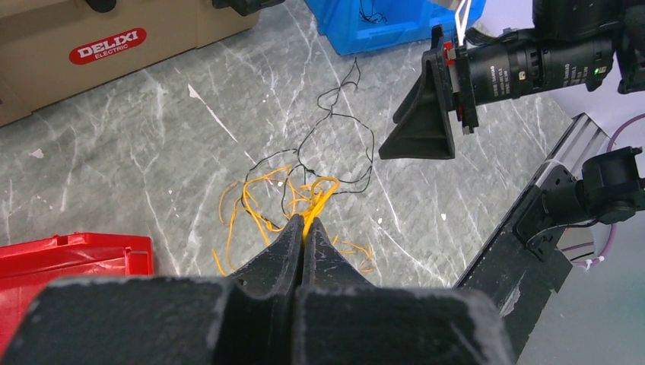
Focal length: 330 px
<question>Looking at this photo, what's the depth of the surface at x=216, y=58?</question>
<answer>45.2 centimeters</answer>
<question>Of the surface at x=434, y=163 and the surface at x=176, y=79, which lies nearer to the camera?</question>
<answer>the surface at x=176, y=79</answer>
<question>depth from camera for the surface at x=576, y=119</question>
<answer>68.8 centimeters</answer>
<question>What's the camera depth reading for the surface at x=594, y=239?</question>
<answer>56.2 centimeters</answer>
<question>How far away does the surface at x=37, y=90 sit from the point where this was shot?</question>
<answer>32.5 centimeters</answer>
